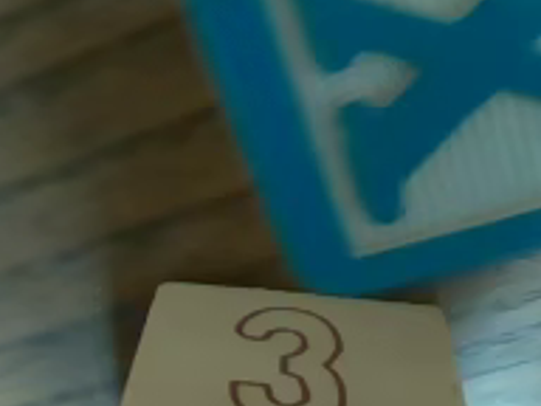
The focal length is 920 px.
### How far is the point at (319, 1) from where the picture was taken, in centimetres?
5.4

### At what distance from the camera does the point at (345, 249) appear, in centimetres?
6.1

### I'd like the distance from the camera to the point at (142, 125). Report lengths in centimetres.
9.1

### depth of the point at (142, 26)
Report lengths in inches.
3.4

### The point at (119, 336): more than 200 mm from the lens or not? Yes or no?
no

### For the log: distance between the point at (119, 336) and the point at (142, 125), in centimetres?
2.6

